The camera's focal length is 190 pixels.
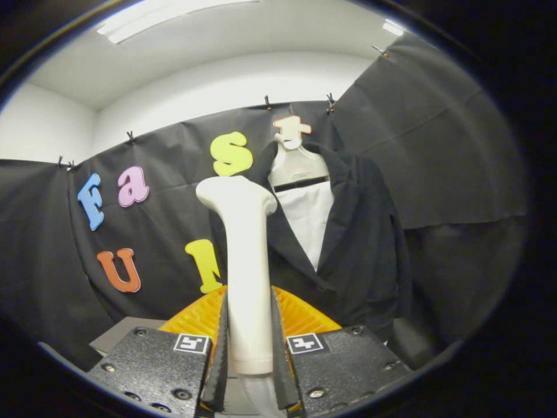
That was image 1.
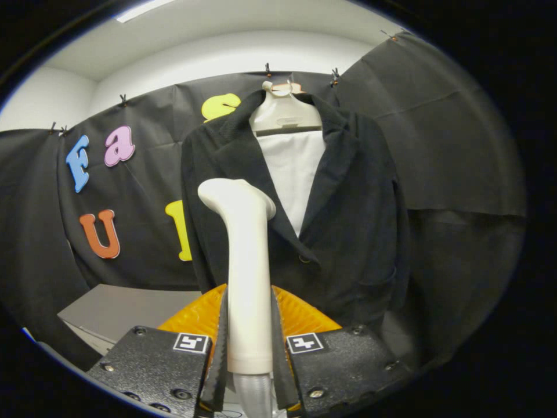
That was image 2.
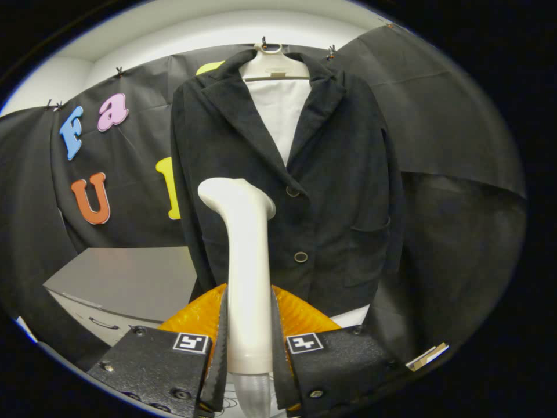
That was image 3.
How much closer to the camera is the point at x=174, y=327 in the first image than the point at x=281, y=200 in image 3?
22.4 centimeters
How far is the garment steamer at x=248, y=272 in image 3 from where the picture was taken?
11.9 centimeters
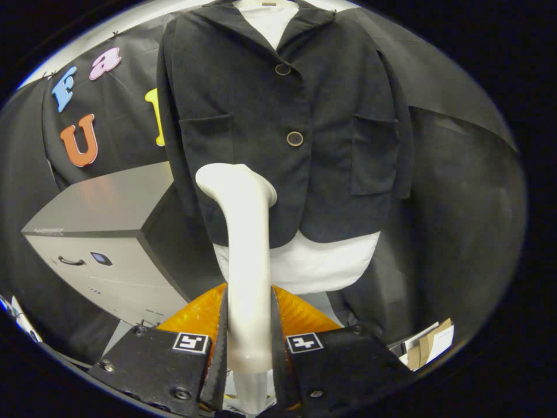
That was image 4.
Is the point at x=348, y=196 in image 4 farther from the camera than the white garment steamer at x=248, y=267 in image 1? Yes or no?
Yes
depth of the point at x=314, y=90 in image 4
21.2 centimeters
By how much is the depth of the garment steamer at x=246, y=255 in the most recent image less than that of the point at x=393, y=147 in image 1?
45.7 centimeters
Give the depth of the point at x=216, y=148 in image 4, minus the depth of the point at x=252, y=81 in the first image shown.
-68.6 centimeters
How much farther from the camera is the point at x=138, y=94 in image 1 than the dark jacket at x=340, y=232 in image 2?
46.9 centimeters
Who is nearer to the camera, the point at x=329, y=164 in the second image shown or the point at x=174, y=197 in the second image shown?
The point at x=329, y=164 in the second image shown
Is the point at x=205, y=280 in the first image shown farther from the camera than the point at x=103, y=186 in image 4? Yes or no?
Yes
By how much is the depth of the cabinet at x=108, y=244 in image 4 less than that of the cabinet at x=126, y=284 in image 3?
10.0 centimeters
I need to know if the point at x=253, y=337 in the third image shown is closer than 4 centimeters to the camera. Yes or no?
No
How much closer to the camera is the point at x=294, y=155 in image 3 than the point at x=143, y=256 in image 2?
42.9 centimeters
